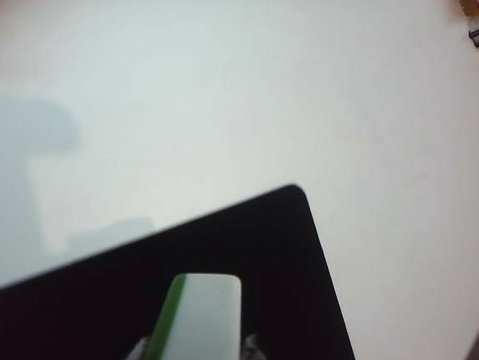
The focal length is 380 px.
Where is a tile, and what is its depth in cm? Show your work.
Position in the image: (202, 329)
Edge pixels: (148, 338), (240, 339)
Span in pixels = √((240 - 148)² + (339 - 338)²) = 92 px
Actual span ≈ 2.2 cm
Depth = focal length × actual span / span in pixels = 380 × 2.2 / 92 = 9.1 cm
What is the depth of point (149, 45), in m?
0.24
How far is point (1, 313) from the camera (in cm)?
16.3
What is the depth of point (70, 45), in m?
0.21
